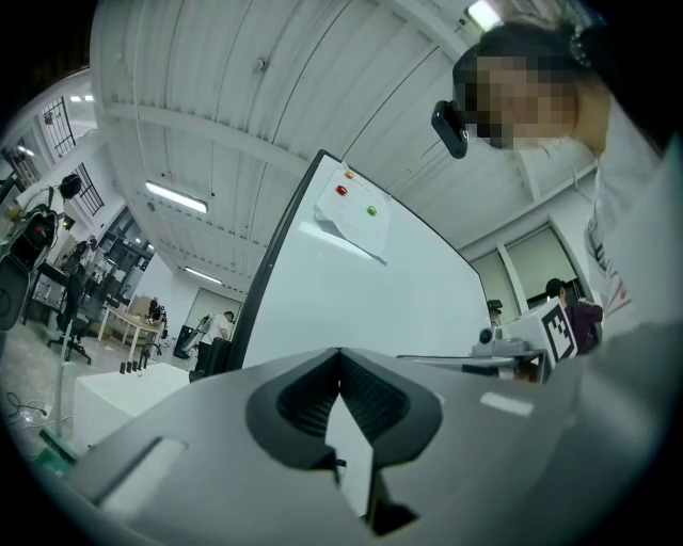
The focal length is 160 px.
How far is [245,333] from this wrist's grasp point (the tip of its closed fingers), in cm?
13.7

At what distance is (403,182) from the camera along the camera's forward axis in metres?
1.482

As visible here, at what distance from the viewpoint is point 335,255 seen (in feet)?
0.956

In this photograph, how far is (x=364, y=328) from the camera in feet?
0.858

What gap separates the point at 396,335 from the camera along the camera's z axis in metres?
0.292

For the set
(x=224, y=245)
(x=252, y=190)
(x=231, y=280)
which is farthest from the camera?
(x=231, y=280)

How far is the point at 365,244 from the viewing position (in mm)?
343

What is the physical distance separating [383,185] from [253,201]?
5.365 ft

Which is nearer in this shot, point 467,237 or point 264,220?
point 467,237

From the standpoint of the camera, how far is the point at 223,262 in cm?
338.0

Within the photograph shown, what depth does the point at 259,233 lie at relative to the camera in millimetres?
2395

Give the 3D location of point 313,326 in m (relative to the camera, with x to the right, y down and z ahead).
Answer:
(-0.039, 0.077, 0.220)

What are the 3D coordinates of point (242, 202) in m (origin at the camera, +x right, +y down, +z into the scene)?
(-1.327, -0.962, 1.883)

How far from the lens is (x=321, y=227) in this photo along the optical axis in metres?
0.299

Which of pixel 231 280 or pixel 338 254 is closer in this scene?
pixel 338 254

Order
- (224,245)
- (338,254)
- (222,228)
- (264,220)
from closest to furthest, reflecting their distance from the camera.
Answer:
(338,254) → (264,220) → (222,228) → (224,245)

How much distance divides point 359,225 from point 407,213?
285mm

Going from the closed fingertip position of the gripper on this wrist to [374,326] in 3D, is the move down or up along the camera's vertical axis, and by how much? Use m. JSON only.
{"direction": "down", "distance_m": 0.043}

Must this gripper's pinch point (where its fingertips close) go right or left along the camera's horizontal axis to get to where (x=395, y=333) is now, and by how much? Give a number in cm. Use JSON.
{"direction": "right", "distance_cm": 9.8}

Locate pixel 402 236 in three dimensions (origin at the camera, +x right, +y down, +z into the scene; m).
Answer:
(0.183, -0.108, 0.450)

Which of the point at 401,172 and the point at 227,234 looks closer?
the point at 401,172

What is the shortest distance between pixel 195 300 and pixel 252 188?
4.265 metres

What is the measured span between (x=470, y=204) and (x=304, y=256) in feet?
7.023

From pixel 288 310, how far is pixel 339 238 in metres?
0.173

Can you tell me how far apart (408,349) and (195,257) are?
16.055 ft

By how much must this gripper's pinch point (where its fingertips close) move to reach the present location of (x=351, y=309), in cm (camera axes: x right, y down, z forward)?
(1.0, 0.9, 15.4)

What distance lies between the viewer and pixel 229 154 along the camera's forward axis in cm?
129.9
